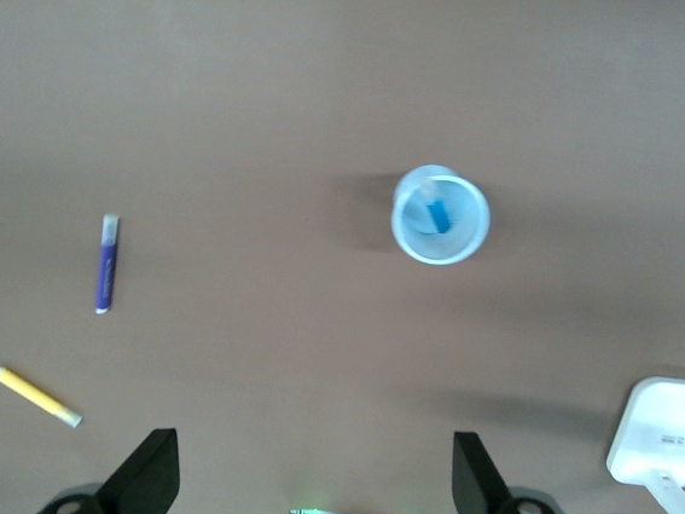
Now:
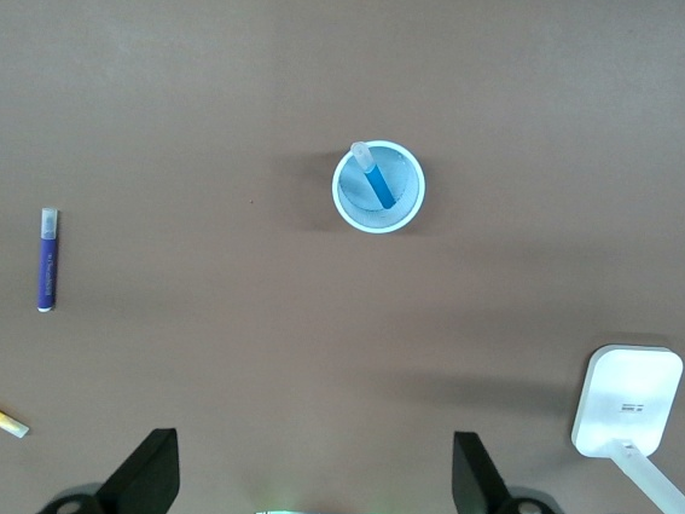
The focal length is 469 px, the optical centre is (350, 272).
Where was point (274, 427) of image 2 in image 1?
[314, 433]
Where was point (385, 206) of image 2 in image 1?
[441, 230]
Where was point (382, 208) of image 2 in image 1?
[437, 232]
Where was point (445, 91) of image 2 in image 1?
[509, 118]
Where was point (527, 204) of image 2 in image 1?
[583, 235]
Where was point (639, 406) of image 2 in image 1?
[680, 439]
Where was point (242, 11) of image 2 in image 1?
[309, 31]
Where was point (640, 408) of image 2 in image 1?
[681, 441]
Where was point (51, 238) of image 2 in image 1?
[111, 244]
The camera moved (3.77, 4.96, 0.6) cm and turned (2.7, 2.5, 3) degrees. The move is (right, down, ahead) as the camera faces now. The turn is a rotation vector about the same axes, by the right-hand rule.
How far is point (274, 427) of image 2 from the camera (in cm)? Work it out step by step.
In image 1: (314, 433)
Lens distortion: small
With the camera's turn undone = (314, 433) rotated by (-2.7, -2.5, -3) degrees = (302, 461)
Disparity in y = 461 - 427 = 34 px
Pixels from centre = 461 - 272 = 189 px
Depth = (focal length * move down - pixels from centre * move ahead) / disparity = (469 * 4.96 - 189 * 0.6) / 34 = (2326.24 - 113.4) / 34 = 2212.84 / 34 = 65.1 cm
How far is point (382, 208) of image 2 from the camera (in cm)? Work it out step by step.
In image 1: (437, 232)
Lens distortion: small
With the camera's turn undone = (437, 232) rotated by (-2.7, -2.5, -3) degrees = (414, 250)
Disparity in y = 250 - 208 = 42 px
Pixels from centre = 250 - 272 = -22 px
Depth = (focal length * move down - pixels from centre * move ahead) / disparity = (469 * 4.96 - (-22) * 0.6) / 42 = (2326.24 - (-13.2)) / 42 = 2339.44 / 42 = 55.7 cm
